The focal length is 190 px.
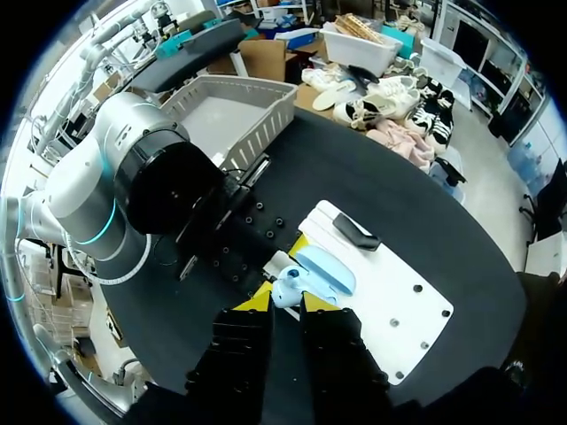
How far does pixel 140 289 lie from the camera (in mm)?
287

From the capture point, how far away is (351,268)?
24.3 centimetres

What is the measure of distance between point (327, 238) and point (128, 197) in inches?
9.39

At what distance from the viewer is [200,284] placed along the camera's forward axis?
0.898ft

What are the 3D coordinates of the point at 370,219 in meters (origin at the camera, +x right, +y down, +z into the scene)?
(0.127, -0.005, 0.266)

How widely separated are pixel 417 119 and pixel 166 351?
1.039m

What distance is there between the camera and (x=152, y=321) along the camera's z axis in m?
0.263

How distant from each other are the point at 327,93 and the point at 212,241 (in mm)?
793

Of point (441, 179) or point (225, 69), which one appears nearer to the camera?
point (441, 179)

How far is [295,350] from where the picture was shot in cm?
22.6

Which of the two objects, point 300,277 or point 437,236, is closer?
point 300,277

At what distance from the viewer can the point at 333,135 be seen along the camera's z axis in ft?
1.060

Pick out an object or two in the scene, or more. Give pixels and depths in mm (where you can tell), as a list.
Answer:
- earbud [285,289]
- open case [327,272]: 119 mm

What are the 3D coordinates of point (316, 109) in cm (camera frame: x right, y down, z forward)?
(11.9, -46.1, 65.5)

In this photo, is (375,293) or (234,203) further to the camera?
(375,293)

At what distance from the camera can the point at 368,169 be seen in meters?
0.292

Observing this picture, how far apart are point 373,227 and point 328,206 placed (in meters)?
0.077

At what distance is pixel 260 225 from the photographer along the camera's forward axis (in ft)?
0.474
